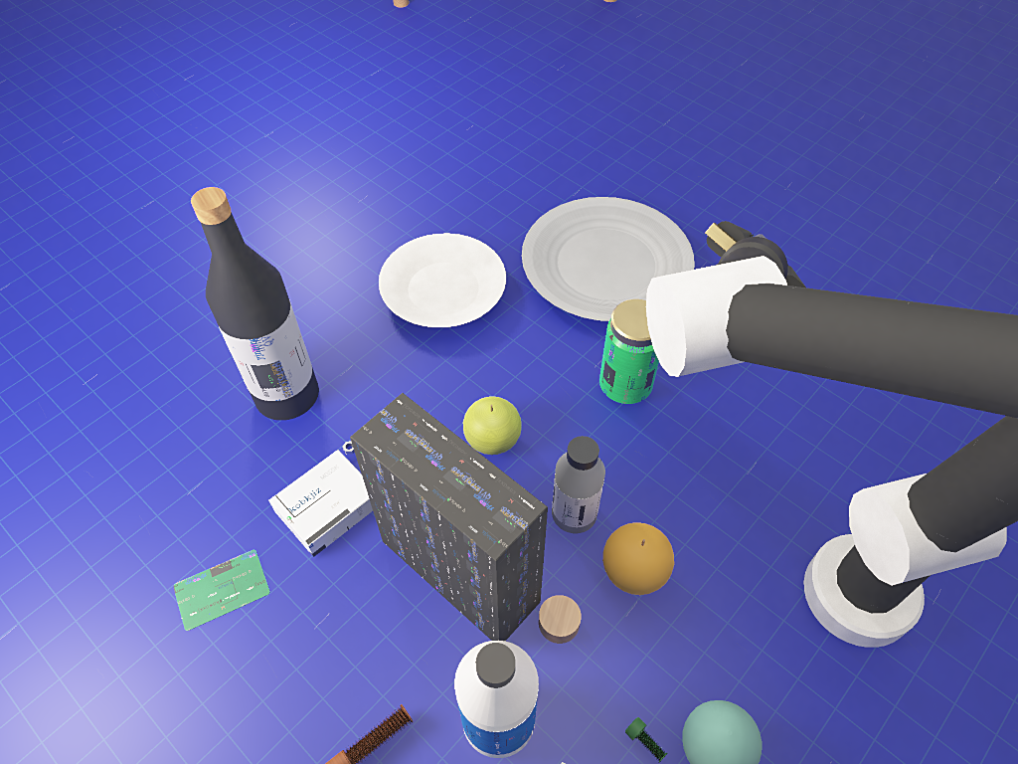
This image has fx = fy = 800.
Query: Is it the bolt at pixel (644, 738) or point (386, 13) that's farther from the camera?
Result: point (386, 13)
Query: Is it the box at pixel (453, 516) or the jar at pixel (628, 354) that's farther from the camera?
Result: the jar
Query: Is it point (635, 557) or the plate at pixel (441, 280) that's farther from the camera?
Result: the plate at pixel (441, 280)
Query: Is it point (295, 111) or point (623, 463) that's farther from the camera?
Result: point (295, 111)
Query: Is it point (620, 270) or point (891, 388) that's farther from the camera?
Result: point (620, 270)
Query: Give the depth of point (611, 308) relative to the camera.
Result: approximately 101.0 centimetres
